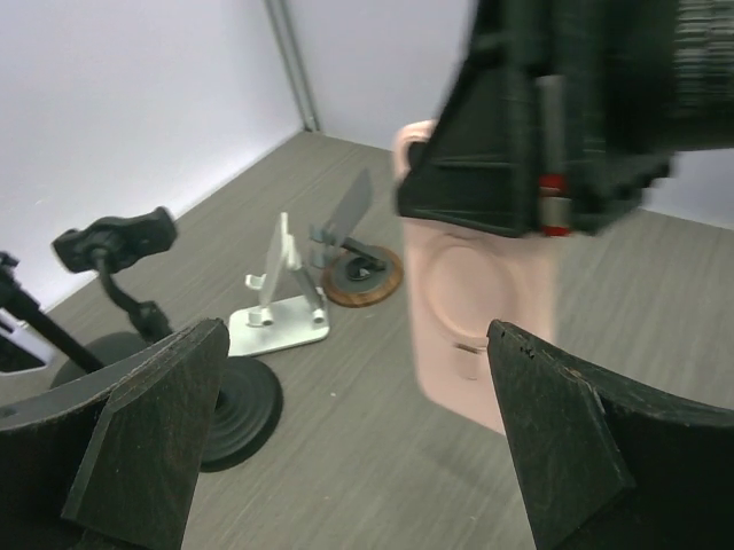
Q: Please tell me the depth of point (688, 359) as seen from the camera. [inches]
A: 14.6 inches
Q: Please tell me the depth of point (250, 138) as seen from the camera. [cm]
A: 77.6 centimeters
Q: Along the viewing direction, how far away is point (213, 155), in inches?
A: 28.8 inches
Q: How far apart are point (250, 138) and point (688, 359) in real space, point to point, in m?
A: 0.694 meters
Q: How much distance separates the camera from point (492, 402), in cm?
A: 21.8 centimeters
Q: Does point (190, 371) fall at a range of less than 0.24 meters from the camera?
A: yes
